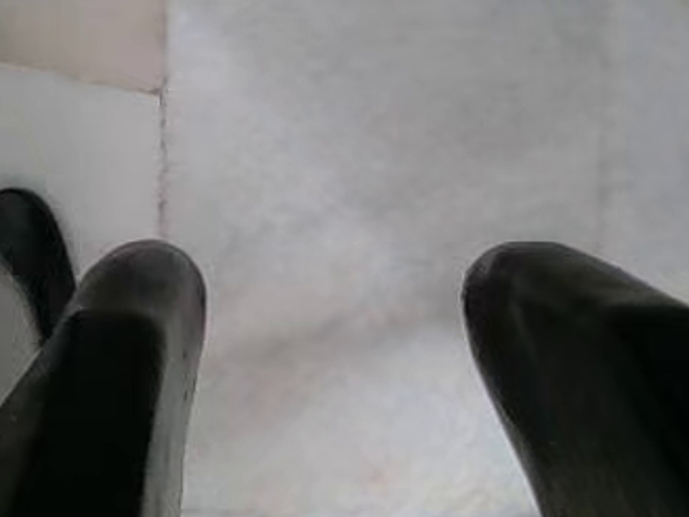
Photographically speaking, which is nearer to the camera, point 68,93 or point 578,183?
point 68,93

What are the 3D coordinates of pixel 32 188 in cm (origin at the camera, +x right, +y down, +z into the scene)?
(-22.0, -4.9, 57.9)

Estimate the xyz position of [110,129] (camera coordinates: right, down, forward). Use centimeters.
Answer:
(-16.6, -9.1, 58.6)

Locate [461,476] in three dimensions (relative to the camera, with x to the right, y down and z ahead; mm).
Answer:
(84, 160, 667)

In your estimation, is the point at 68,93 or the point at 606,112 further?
the point at 606,112

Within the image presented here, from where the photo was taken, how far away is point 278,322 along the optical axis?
0.627 meters

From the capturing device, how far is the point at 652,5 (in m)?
0.660

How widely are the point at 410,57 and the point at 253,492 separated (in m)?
0.339

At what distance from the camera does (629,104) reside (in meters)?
0.665

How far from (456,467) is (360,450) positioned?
7.4cm

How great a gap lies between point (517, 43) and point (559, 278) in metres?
0.585

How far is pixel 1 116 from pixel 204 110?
0.144 m

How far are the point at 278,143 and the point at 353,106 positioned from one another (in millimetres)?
62

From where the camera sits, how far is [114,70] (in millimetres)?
582

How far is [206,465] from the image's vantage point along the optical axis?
0.629m

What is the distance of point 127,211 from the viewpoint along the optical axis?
1.950 feet

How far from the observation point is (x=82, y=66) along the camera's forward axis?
577mm

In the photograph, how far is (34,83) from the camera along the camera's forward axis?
0.572 metres

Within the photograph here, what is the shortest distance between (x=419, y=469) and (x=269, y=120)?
11.05 inches

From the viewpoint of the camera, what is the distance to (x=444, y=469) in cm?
66.4

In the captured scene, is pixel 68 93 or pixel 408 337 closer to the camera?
pixel 68 93
